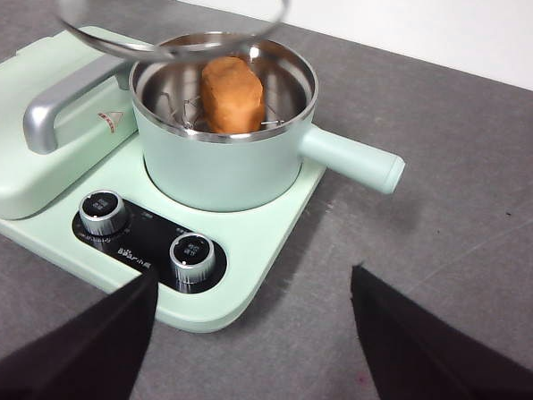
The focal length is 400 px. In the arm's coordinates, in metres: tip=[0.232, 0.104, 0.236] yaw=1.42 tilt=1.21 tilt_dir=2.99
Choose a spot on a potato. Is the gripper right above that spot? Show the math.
Potato: pixel (231, 95)
Going straight down, the gripper lands: below the image
Error right in the image: about -0.020 m
Error up in the image: about 0.223 m
Image right, in the arm's axes = (cos(yaw), sin(yaw)) = (cos(1.42), sin(1.42)) = (0.150, 0.989)
Image up, in the arm's axes = (-sin(yaw), cos(yaw)) = (-0.989, 0.150)
Move = error right * image right + error up * image up = -0.020 * (0.150, 0.989) + 0.223 * (-0.989, 0.150) = (-0.224, 0.014) m
Target = tip + move = (0.232, 0.104) + (-0.224, 0.014) = (0.008, 0.118) m
Distance to move = sqrt((-0.224)^2 + 0.014^2) = 0.224 m
Lined up (within 0.02 m)? 0.224 >= 0.02, so no
